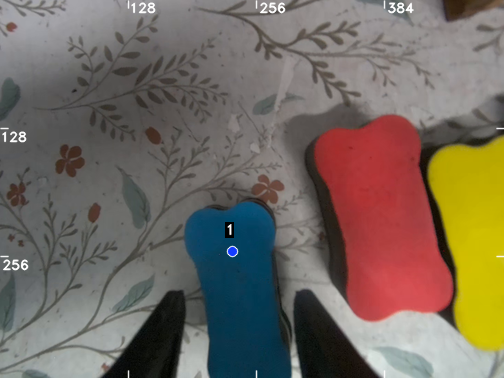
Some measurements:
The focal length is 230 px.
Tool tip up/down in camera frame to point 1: Up
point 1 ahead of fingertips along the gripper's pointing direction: 0.006 m
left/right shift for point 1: Left by 0.001 m
